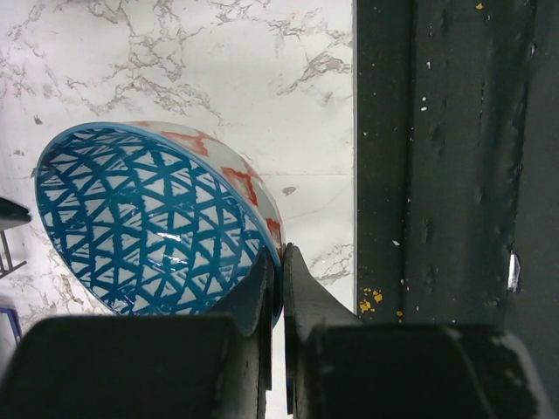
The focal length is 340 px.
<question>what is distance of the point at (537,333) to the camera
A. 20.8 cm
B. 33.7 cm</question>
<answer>A</answer>
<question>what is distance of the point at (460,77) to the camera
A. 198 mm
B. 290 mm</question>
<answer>A</answer>
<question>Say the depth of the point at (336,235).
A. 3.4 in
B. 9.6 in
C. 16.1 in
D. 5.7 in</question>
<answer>B</answer>
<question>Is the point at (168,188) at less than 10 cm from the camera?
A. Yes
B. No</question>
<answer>B</answer>
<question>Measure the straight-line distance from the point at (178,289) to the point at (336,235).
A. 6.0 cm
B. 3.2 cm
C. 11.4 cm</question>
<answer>C</answer>
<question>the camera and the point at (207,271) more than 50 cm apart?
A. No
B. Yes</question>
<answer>A</answer>
